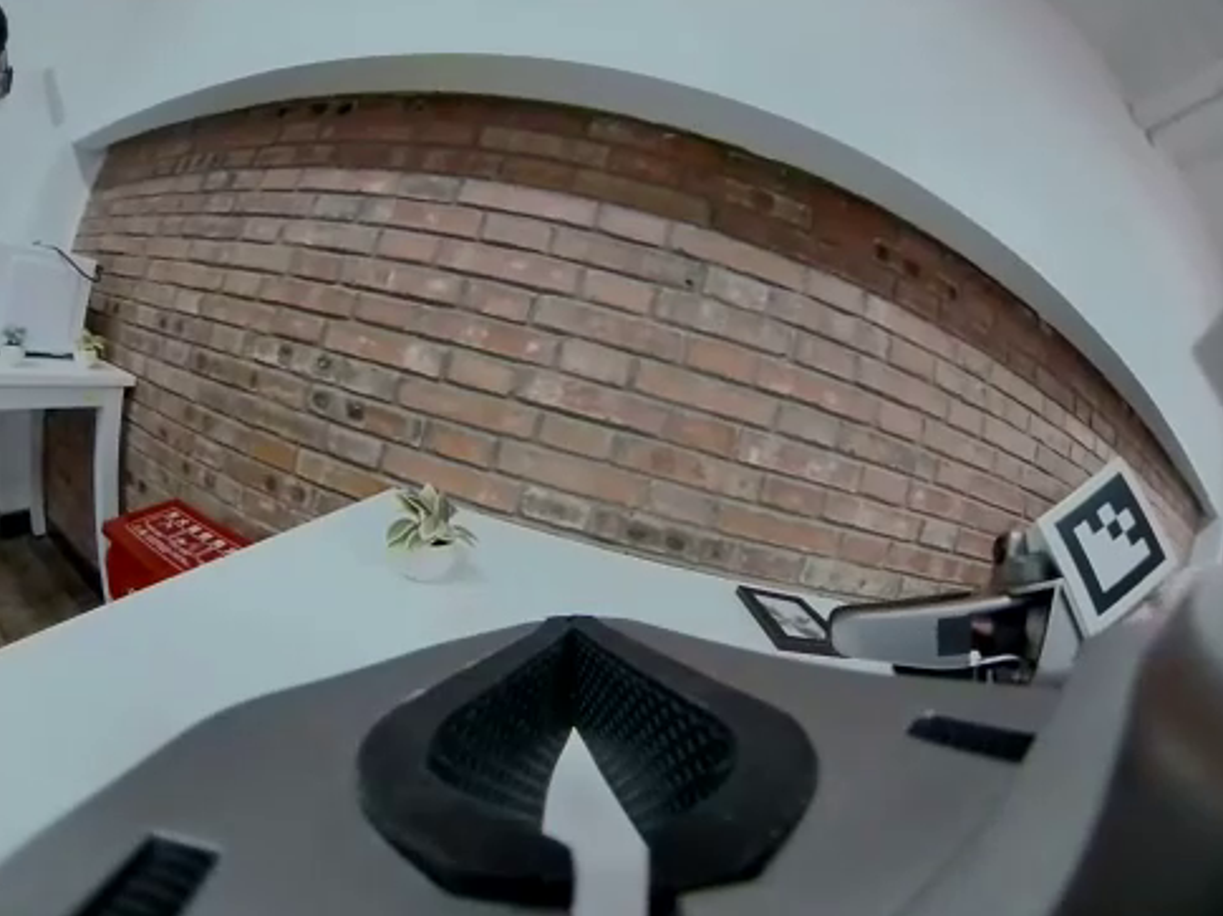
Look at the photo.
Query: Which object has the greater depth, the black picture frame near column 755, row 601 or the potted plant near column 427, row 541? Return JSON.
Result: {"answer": "black picture frame"}
